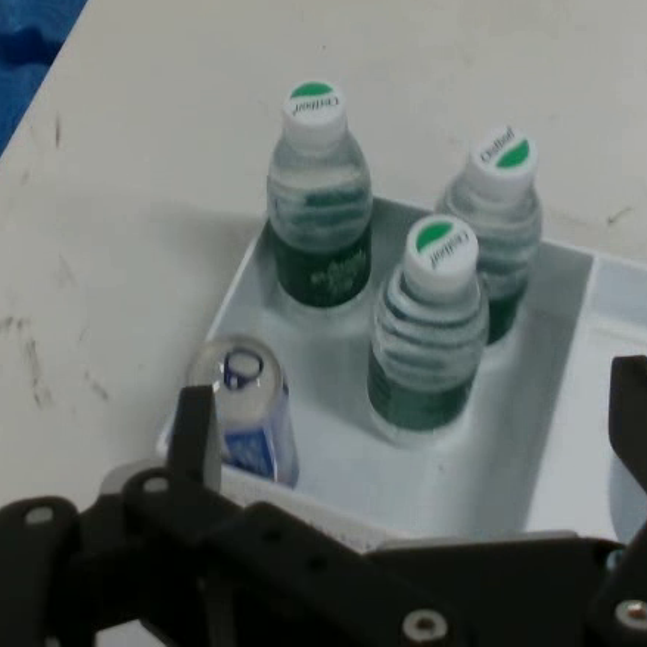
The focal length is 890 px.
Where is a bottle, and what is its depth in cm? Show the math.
Location: (319, 174)
Endpoints: (269, 197), (370, 191)
Span in the image = sqrt((370 - 269)**2 + (197 - 191)**2) = 101 px
Physical span ~ 5.6 cm
Depth = focal length * physical span / span in the image = 890 * 5.6 / 101 = 49.3 cm
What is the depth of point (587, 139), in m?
0.662
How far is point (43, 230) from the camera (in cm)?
65.1
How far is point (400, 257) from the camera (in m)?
0.590
